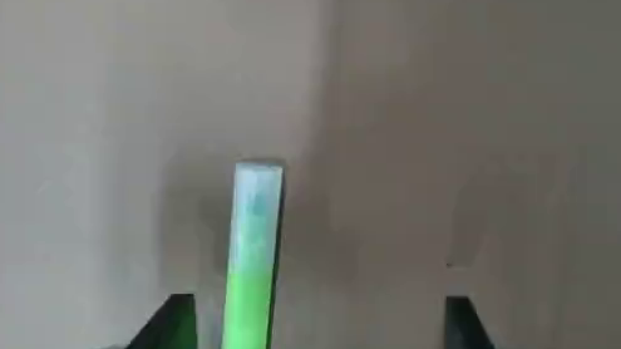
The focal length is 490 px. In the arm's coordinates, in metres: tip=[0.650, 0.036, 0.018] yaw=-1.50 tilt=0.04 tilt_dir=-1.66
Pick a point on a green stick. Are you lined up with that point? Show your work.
Green stick: at (249, 300)
Where the gripper would land: (323, 293)
Offset right in the picture ≈ -0.024 m
Offset up in the picture ≈ 0.003 m
Picture right, in the arm's axes = (cos(yaw), sin(yaw)) = (cos(-1.50), sin(-1.50)) = (0.071, -0.997)
Picture up, in the arm's axes = (-sin(yaw), cos(yaw)) = (0.997, 0.071)
Move = offset right × picture right + offset up × picture up = -0.024 × (0.071, -0.997) + 0.003 × (0.997, 0.071) = (0.001, 0.024) m
New position = tip + move = (0.650, 0.036) + (0.001, 0.024) = (0.651, 0.060) m
Distance to move = √(0.001² + 0.024²) = 0.024 m
Lined up (within 0.02 m)? 0.024 ≥ 0.02, so no
